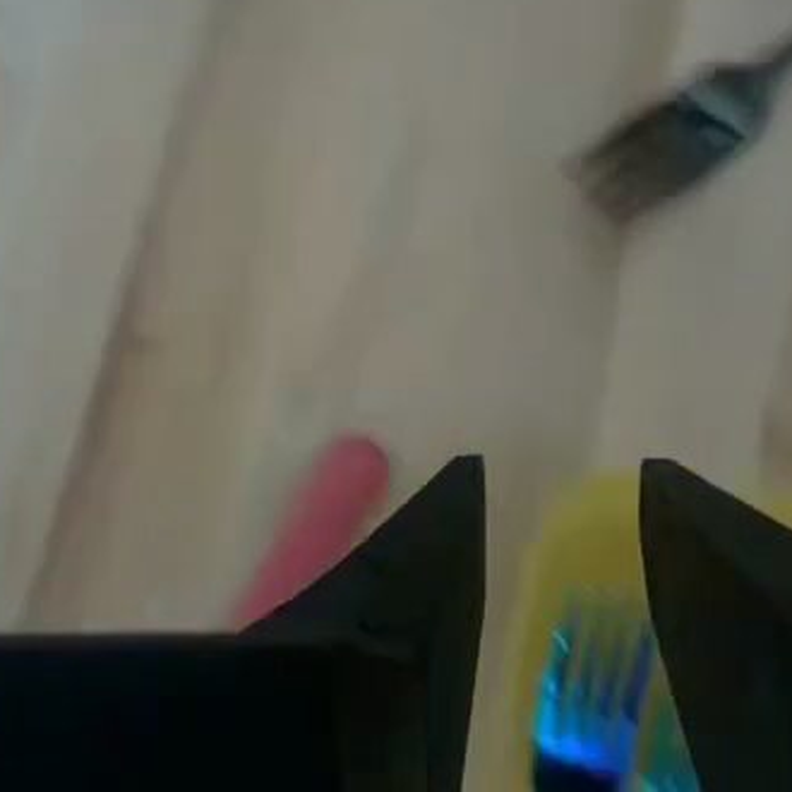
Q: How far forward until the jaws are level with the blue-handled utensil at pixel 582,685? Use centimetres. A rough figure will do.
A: 7 cm.
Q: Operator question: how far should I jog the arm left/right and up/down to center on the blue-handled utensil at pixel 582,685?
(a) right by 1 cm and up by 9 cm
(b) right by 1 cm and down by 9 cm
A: b
